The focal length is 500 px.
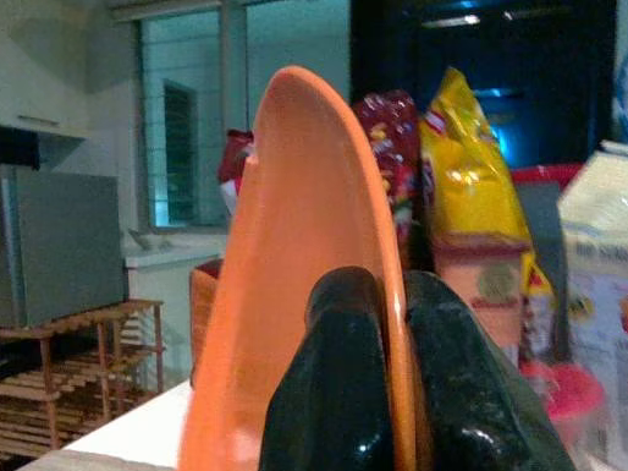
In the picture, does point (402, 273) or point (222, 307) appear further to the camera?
point (222, 307)

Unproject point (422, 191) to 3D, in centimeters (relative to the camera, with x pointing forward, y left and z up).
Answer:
(40.9, -9.0, 3.7)

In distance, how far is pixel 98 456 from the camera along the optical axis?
1.243 feet

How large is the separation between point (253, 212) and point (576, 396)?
0.199 metres

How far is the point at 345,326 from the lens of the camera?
0.228ft

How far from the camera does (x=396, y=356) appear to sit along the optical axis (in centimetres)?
7.2

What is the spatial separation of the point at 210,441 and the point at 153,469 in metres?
0.180

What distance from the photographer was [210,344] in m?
0.236

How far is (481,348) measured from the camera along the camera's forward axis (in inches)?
2.55

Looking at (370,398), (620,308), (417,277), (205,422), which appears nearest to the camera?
(370,398)

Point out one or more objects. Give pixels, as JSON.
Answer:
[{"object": "plate", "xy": [273, 255]}]

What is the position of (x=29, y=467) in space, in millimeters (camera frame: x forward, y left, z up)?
(361, 203, -167)

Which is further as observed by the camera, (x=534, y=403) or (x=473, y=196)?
(x=473, y=196)

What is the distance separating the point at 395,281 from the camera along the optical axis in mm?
81

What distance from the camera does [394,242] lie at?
88mm

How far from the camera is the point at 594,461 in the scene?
327mm

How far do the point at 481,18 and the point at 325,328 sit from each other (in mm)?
875

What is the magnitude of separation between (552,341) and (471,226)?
4.16 inches
